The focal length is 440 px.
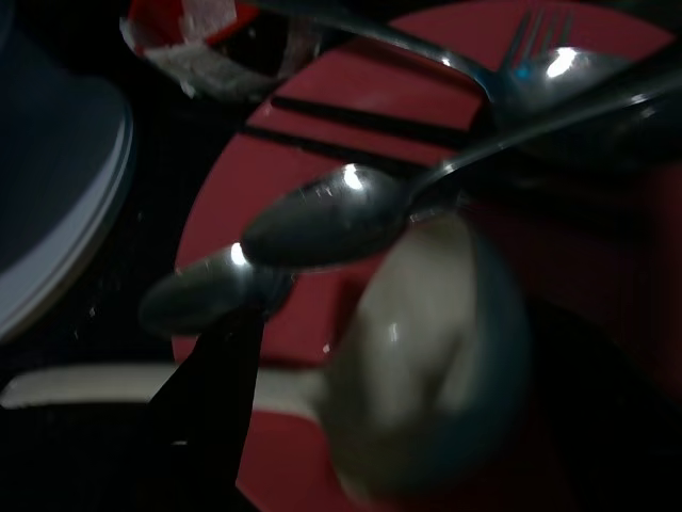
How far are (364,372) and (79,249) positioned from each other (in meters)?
0.17

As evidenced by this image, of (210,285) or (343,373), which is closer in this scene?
(343,373)

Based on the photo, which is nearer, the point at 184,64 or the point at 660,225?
the point at 660,225

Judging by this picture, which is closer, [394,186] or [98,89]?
[394,186]

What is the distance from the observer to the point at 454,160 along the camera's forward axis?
5.75 inches

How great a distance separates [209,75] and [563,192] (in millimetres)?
159

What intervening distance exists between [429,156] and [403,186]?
2.2 cm

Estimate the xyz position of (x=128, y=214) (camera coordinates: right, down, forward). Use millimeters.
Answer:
(-110, -20, 219)

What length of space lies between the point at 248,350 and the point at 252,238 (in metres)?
0.08

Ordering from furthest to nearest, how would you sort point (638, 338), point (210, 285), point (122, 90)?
point (122, 90) > point (210, 285) > point (638, 338)

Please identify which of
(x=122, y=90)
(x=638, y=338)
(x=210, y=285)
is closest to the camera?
(x=638, y=338)

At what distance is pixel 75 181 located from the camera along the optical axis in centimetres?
23.5

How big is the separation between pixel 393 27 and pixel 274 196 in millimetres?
84

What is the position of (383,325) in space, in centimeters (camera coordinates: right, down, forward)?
(1.1, 2.0, 12.2)

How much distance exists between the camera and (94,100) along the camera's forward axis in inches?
10.43

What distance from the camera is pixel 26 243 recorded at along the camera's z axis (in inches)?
8.86

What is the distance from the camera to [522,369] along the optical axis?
9.1 centimetres

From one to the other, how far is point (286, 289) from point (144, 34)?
0.485ft

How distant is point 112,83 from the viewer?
269mm

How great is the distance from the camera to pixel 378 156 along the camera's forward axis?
6.90 inches

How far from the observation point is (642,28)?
0.14 meters

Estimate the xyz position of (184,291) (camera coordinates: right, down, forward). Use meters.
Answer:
(-0.064, 0.015, 0.173)

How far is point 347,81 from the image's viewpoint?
19.1 centimetres
